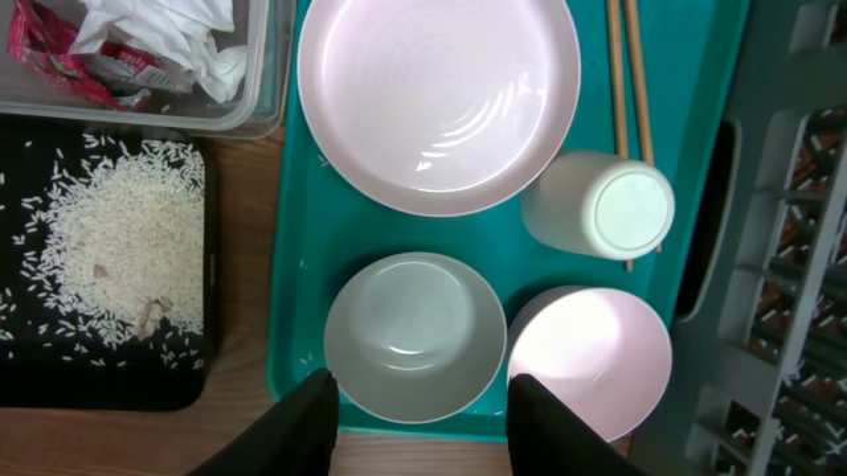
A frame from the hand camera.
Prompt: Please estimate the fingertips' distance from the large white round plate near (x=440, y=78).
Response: approx. 25 centimetres

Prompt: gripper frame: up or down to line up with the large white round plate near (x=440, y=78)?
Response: up

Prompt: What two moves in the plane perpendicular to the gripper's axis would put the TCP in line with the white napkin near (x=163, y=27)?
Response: left 14 centimetres and up 7 centimetres

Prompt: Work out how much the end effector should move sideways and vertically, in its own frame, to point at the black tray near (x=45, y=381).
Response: left 27 centimetres and down 16 centimetres

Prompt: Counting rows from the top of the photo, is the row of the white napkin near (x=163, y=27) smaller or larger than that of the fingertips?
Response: smaller

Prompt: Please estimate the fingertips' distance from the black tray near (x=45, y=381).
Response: approx. 35 centimetres

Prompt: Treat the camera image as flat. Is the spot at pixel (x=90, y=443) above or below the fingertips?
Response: below

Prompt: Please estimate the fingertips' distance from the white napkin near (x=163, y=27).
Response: approx. 25 centimetres

